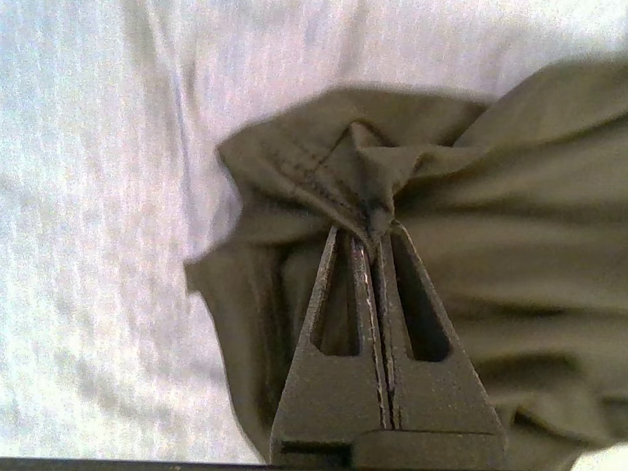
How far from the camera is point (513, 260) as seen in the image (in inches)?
6.17

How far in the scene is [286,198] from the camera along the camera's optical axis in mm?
142

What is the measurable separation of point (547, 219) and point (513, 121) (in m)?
0.04

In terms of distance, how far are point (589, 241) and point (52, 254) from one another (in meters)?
0.20

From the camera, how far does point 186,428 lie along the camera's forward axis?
6.39 inches

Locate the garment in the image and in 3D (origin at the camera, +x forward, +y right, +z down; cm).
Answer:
(563,195), at (15.9, 9.6, -1.5)

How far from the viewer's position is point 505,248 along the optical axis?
0.513 ft

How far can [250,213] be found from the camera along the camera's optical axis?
148mm

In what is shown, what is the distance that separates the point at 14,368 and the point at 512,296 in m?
0.18

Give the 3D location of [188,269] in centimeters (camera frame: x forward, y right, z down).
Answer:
(15.1, -4.4, 1.2)

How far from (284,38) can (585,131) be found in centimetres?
11.6

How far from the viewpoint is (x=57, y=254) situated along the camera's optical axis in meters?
0.15

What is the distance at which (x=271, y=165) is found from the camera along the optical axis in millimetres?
142

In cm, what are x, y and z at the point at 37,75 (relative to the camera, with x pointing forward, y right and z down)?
(13.8, -8.7, -5.1)

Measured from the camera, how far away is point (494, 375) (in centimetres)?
15.8
